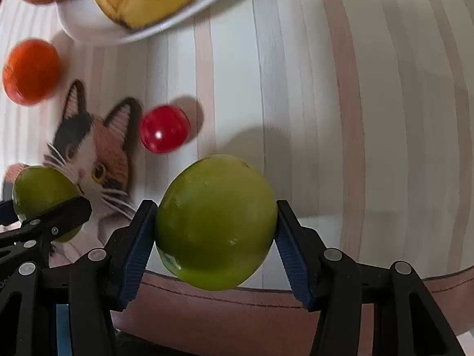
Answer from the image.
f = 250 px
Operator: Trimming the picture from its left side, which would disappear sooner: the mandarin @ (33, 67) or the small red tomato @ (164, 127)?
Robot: The mandarin.
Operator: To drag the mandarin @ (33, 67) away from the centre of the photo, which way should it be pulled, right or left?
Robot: Left.
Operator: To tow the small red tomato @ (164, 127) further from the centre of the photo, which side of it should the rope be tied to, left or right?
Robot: Left.
